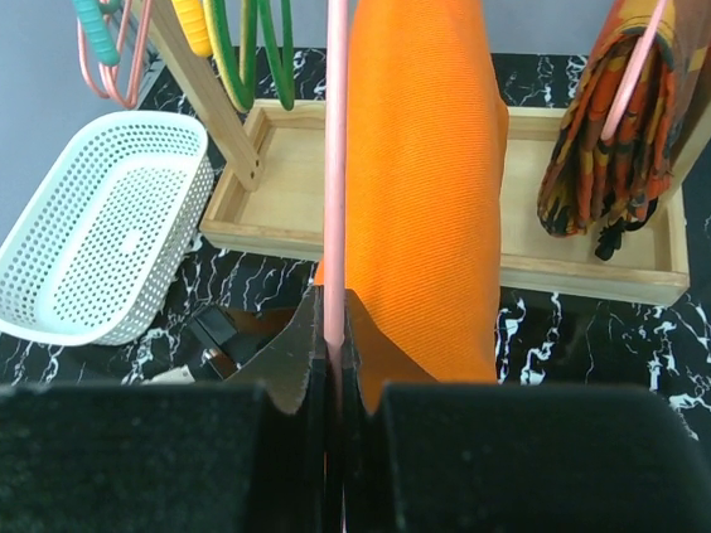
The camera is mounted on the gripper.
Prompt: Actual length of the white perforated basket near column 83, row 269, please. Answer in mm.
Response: around 357 millimetres

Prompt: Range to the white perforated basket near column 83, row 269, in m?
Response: Estimated at 0.721 metres.

